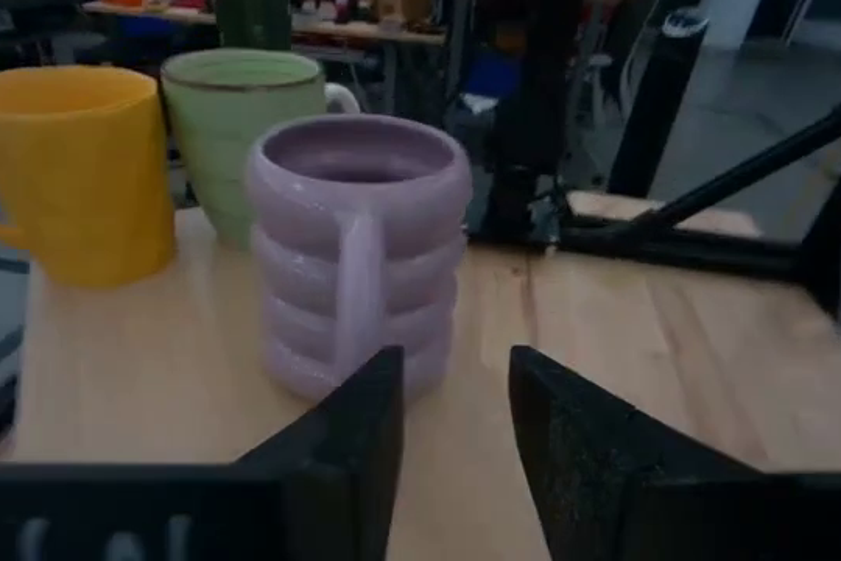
The light green mug seen at (237, 91) is offset from the yellow-orange mug seen at (58, 131), in the camera's directions, by 69 millimetres to the right, 29 millimetres up and 30 millimetres forward.
The answer for where the yellow-orange mug seen at (58, 131) is vertically in the image relative to the lilac mug seen at (351, 267) is up.
the depth move for the yellow-orange mug seen at (58, 131) to reach the lilac mug seen at (351, 267), relative to the camera, is closer
direction to move the yellow-orange mug seen at (58, 131) to reach the lilac mug seen at (351, 267), left or right: right
